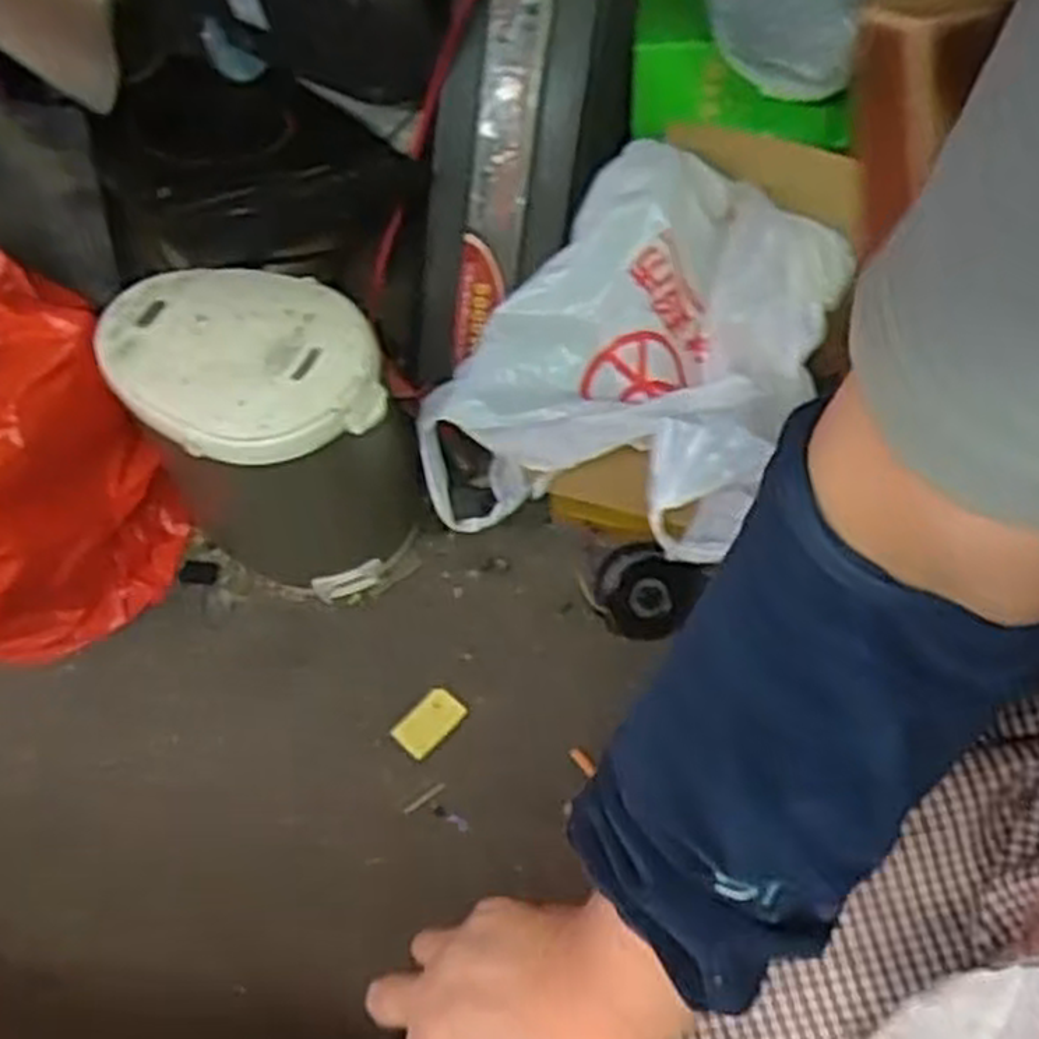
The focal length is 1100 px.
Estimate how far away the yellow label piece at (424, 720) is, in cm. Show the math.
Edge pixels: (402, 749), (456, 696)
Actual size ≈ 7.8 cm
Size in the image = √((456 − 402)² + (749 − 696)²) = 76 px
Depth = focal length × actual size / size in the image = 1100 × 7.8 / 76 = 112.9 cm
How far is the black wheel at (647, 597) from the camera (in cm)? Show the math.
Edge pixels: (585, 578), (687, 617)
Actual size ≈ 11.3 cm
Size in the image = √((687 − 585)² + (617 − 578)²) = 109 px
Depth = focal length × actual size / size in the image = 1100 × 11.3 / 109 = 114.0 cm
